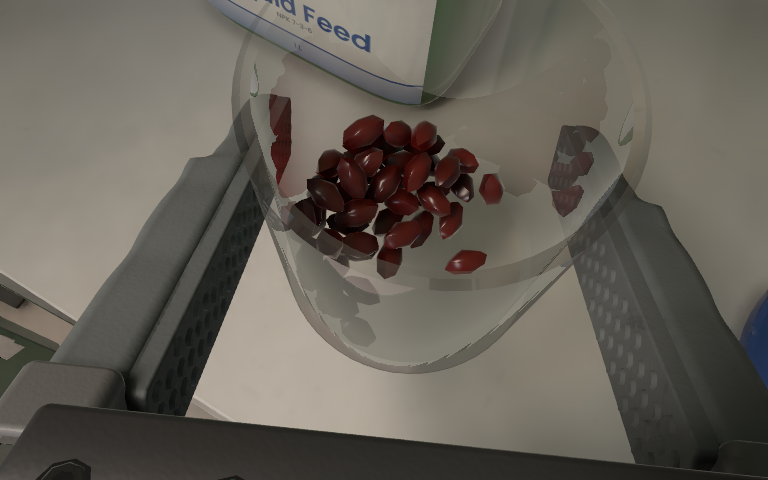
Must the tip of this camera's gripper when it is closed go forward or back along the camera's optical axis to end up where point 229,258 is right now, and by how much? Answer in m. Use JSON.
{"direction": "back", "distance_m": 0.053}

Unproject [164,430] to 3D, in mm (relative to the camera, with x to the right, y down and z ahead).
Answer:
(-22, 19, 62)

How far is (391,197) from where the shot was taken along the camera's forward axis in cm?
17.1

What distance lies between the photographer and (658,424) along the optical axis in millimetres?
90

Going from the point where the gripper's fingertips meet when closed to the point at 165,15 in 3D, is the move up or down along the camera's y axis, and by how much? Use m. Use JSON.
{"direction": "up", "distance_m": 0.068}

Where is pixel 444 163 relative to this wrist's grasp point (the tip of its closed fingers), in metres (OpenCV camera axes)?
(0.006, 0.006, 0.003)

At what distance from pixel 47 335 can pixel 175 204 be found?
2.095 feet

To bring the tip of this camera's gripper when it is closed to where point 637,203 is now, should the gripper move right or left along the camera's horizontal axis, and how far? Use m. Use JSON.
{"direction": "right", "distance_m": 0.042}

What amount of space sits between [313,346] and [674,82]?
182 mm

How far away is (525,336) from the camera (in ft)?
0.716

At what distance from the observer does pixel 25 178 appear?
9.18 inches

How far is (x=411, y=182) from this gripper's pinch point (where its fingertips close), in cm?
1.2

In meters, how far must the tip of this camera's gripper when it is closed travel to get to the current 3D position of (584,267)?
0.058

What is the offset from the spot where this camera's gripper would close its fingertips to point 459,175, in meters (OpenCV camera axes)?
(0.010, 0.009, 0.004)

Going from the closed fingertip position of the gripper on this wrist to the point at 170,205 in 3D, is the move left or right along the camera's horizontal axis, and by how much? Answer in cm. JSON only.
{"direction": "left", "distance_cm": 4.9}

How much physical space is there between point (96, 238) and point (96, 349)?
15.7cm

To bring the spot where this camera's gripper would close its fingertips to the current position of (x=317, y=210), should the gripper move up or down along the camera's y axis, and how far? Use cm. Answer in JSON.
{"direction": "down", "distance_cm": 1.9}

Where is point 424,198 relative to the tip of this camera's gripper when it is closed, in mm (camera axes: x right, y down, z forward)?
(1, 15, 5)

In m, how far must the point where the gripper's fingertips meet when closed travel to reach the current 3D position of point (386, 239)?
0.028

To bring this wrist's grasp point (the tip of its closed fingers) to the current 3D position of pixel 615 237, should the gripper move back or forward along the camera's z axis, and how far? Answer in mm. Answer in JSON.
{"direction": "back", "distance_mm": 48}
